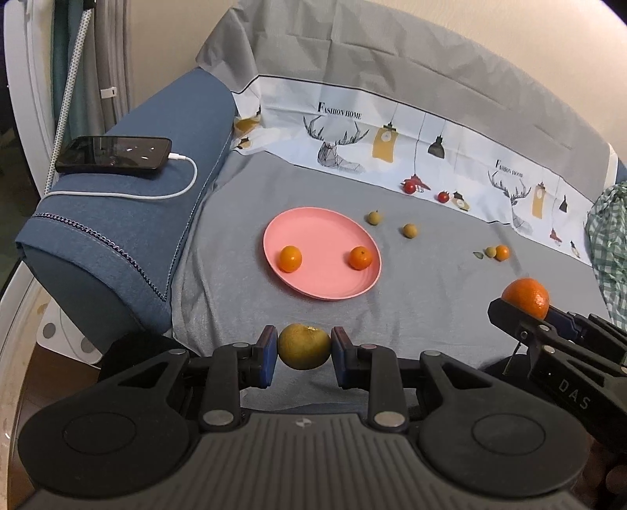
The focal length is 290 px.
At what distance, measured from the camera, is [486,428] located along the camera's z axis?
4.9 cm

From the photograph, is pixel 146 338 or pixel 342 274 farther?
pixel 342 274

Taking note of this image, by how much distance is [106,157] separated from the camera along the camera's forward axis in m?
0.292

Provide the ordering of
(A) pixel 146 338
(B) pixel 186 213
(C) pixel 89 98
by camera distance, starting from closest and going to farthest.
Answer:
1. (A) pixel 146 338
2. (B) pixel 186 213
3. (C) pixel 89 98

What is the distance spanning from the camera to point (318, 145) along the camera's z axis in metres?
0.724

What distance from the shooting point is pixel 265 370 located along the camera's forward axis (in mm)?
101

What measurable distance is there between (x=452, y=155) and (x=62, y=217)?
933 millimetres

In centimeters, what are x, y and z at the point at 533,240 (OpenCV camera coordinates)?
(72.2, -7.1, 71.8)

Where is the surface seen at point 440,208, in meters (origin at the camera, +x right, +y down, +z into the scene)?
(0.343, -0.137, 0.681)

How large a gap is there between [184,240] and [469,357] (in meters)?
0.503

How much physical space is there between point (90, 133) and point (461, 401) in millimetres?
1008

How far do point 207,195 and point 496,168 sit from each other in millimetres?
876

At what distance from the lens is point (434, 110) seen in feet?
2.306

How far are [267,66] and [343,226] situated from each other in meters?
0.474

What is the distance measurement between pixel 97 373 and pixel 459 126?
1.292 m

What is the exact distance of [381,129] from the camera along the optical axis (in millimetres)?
737

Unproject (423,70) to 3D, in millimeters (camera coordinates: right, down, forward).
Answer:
(323, -532, 631)

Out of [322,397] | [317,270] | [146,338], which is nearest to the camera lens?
[146,338]

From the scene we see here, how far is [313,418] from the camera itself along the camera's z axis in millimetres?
61

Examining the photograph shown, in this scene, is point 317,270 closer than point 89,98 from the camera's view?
Yes

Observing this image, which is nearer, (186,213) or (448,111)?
(186,213)

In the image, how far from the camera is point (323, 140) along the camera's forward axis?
73.7 centimetres

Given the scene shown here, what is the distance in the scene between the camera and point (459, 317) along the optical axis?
1.539ft
